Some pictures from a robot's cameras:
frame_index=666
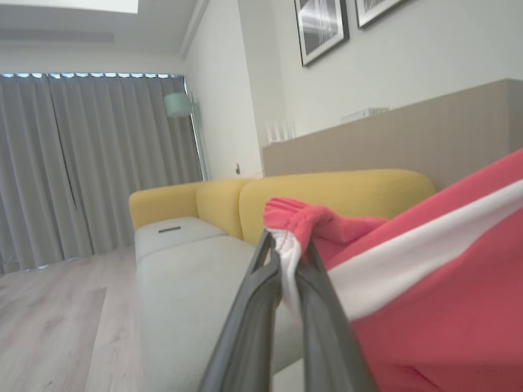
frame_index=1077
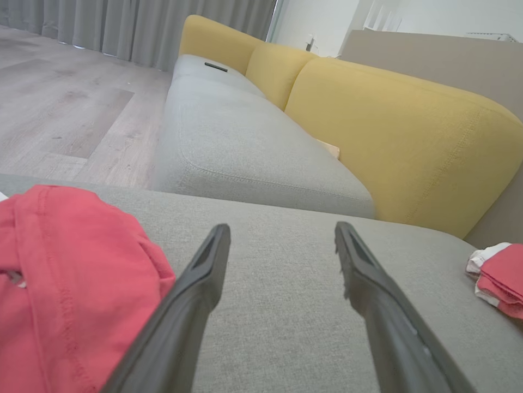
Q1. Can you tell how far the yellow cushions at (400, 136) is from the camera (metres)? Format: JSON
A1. {"answer_m": 0.75}

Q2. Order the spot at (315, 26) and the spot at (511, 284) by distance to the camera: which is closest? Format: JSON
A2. {"answer": "spot at (511, 284)"}

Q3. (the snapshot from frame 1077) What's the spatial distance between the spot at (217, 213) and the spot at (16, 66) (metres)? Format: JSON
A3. {"answer_m": 2.23}

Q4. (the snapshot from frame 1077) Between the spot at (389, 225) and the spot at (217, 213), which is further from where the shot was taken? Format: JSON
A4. {"answer": "spot at (389, 225)"}

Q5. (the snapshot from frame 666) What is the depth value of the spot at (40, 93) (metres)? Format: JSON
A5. {"answer_m": 3.03}

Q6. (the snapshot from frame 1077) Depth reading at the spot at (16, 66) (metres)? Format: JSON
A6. {"answer_m": 1.75}

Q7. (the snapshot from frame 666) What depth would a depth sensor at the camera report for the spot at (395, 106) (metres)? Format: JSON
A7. {"answer_m": 1.22}

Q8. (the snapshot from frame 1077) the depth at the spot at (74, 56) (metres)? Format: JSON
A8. {"answer_m": 2.48}

